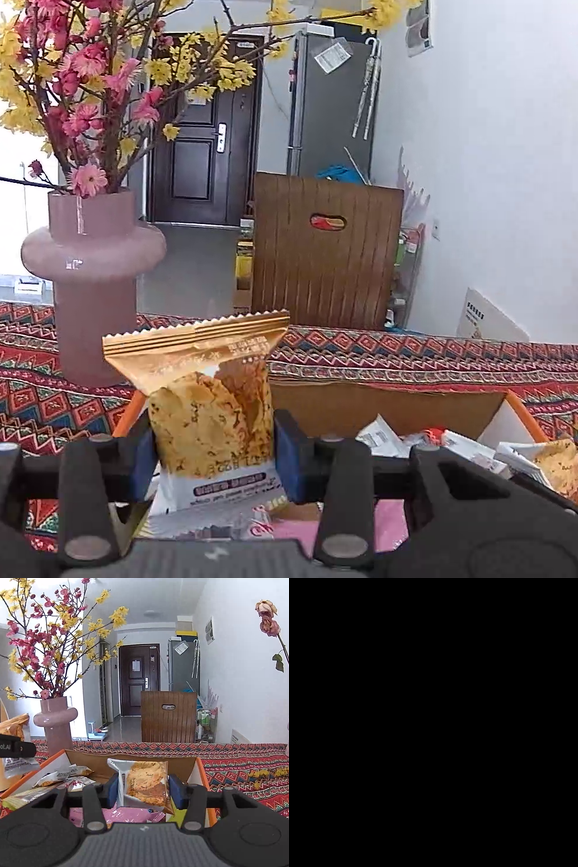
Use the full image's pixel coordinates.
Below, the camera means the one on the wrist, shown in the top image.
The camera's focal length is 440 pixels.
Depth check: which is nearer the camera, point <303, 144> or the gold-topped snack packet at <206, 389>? the gold-topped snack packet at <206, 389>
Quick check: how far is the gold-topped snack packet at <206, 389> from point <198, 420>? 0.01 m
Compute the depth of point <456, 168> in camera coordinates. 1.69 m
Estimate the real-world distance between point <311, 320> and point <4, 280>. 2.34 m
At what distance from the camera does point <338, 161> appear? 2.94 m
